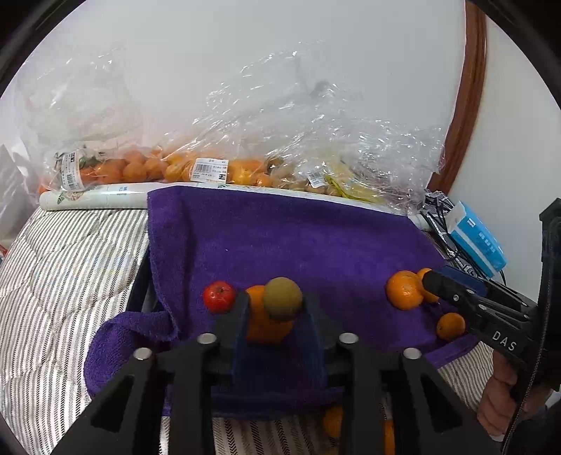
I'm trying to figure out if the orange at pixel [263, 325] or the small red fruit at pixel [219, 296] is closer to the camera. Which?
The orange.

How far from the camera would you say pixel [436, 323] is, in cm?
Depth: 17.6 cm.

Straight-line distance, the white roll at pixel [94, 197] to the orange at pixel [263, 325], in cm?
roughly 26.3 cm

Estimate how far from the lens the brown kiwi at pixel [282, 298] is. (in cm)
Maybe 11.1 cm.

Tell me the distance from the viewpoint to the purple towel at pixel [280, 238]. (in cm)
About 23.5 cm from the camera.

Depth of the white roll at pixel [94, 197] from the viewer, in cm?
Depth: 20.0 cm.

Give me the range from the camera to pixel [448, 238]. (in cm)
That's 31.3 cm.

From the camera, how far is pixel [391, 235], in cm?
Roughly 27.9 cm.

